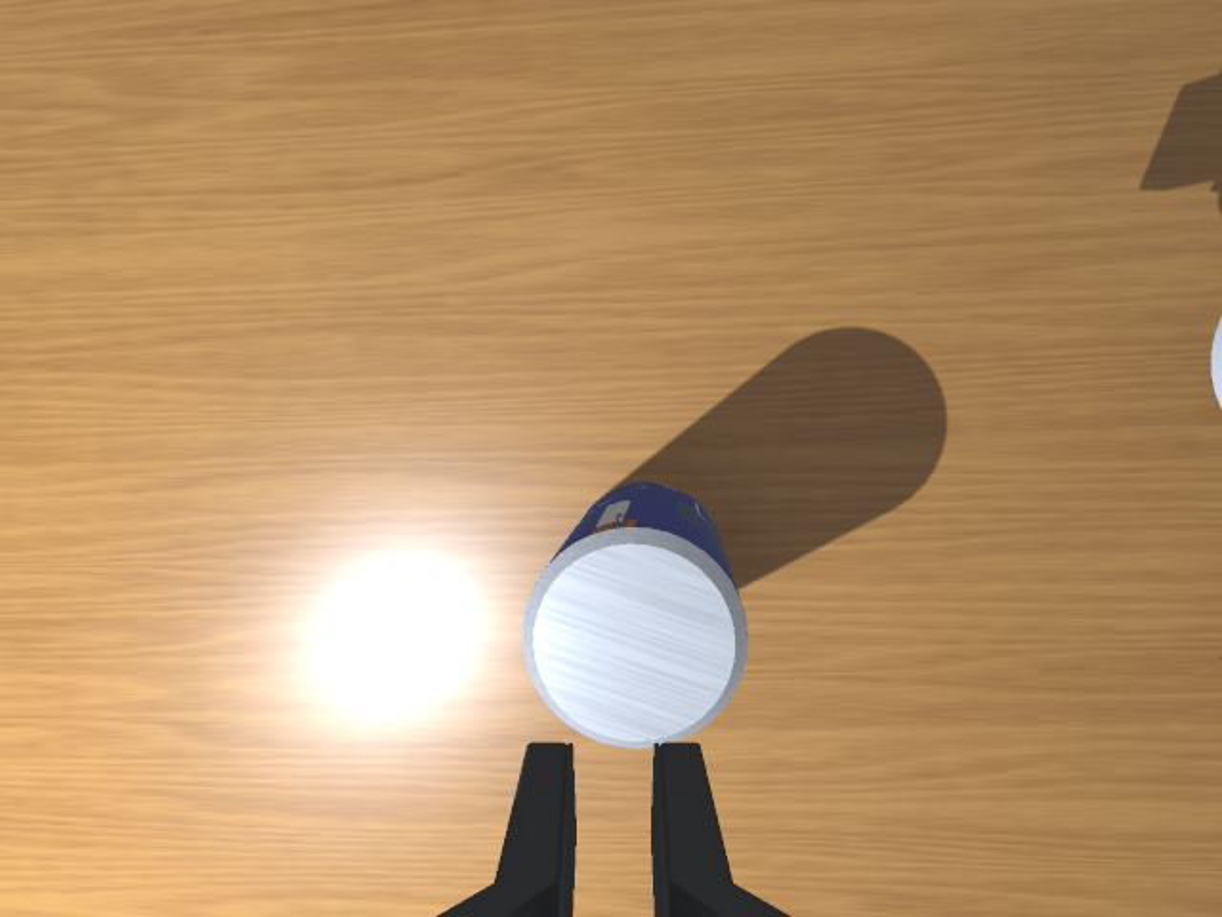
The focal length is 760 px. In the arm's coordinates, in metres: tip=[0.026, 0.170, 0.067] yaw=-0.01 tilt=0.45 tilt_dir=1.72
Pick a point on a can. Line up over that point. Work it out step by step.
Can: at (638, 621)
Going straight down, the gripper lands at: (642, 596)
Error right in the image ≈ -0.001 m
Error up in the image ≈ -0.007 m
Image right, in the arm's axes = (cos(yaw), sin(yaw)) = (cos(-0.01), sin(-0.01)) = (1.000, -0.010)
Image up, in the arm's axes = (-sin(yaw), cos(yaw)) = (0.010, 1.000)
Move = error right × image right + error up × image up = -0.001 × (1.000, -0.010) + (-0.007) × (0.010, 1.000) = (-0.001, -0.007) m
New position = tip + move = (0.026, 0.170) + (-0.001, -0.007) = (0.025, 0.163) m
Length of the move = √((-0.001)² + (-0.007)²) = 0.007 m
Already lined up (within 0.02 m)? 0.007 < 0.02, so yes
